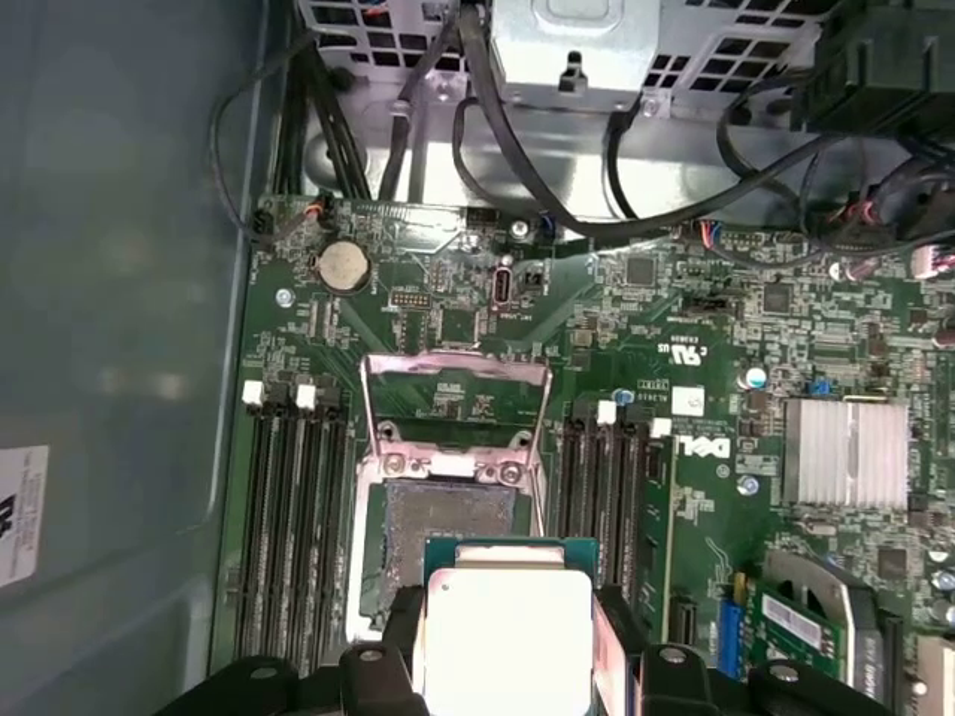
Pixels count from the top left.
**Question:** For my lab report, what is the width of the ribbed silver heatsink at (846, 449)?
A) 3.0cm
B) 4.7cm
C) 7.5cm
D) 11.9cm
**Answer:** B)

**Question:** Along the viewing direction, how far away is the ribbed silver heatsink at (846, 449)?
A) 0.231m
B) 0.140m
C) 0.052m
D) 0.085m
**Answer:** A)

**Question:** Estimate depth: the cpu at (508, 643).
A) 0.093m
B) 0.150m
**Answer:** B)

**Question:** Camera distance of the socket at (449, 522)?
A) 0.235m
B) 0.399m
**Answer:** A)

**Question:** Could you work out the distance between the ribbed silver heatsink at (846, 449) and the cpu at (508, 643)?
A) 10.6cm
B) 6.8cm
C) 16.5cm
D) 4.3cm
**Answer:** C)

